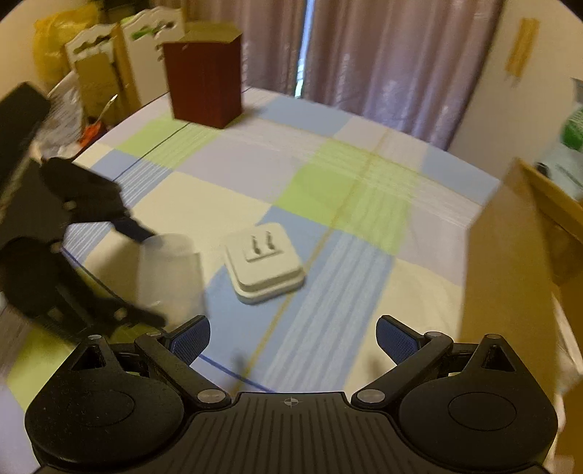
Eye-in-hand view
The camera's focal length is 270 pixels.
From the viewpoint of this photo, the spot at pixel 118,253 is 24.8 cm away.
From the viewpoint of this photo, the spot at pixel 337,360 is 20.9 cm away.
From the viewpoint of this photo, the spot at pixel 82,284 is 13.4 cm away.
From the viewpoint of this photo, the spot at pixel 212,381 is 19.1 cm away.
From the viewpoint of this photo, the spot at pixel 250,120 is 40.4 cm away.
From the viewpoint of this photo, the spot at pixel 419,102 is 103.3 cm away.
